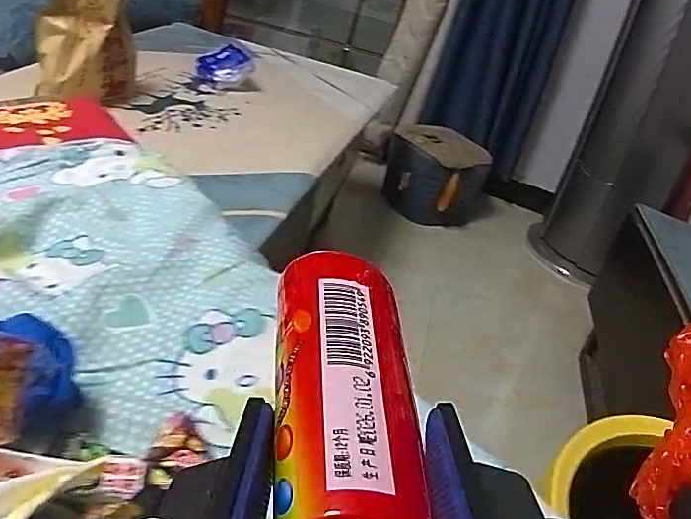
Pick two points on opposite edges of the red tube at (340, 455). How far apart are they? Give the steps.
Real size ≈ 2.7 cm
Endpoints: (276, 455), (422, 455)
Apparent size = 422 - 276 = 146 px
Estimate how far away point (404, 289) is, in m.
1.565
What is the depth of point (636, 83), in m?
1.614
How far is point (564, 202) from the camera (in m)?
1.887
